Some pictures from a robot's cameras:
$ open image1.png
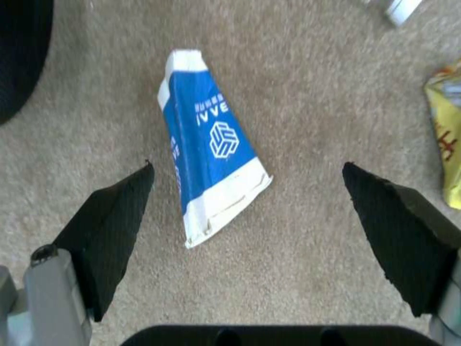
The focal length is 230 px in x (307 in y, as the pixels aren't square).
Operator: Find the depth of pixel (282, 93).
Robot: about 23.0 cm
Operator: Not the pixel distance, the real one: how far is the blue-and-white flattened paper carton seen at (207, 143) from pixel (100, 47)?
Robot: about 16.7 cm
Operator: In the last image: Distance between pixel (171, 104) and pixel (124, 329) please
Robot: about 17.3 cm
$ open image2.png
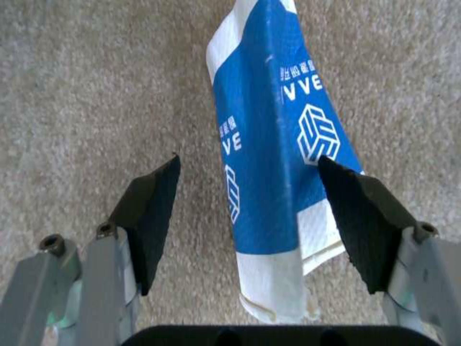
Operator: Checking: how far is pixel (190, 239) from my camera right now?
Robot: about 14.3 cm
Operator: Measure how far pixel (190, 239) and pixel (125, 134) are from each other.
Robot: about 6.3 cm
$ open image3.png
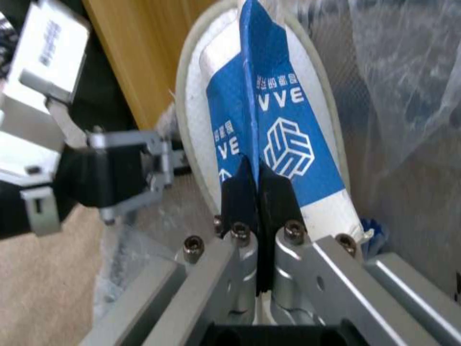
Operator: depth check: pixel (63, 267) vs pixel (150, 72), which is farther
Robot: pixel (63, 267)
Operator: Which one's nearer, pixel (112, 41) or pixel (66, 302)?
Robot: pixel (112, 41)
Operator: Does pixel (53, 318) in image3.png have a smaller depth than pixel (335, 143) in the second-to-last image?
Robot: no
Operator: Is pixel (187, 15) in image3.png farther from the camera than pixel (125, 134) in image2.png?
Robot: yes
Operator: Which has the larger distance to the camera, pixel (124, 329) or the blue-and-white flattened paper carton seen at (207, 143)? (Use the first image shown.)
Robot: pixel (124, 329)
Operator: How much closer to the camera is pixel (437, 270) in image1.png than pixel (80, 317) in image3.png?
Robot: 46.8 cm
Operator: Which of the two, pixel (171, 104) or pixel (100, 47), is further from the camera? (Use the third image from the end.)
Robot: pixel (100, 47)
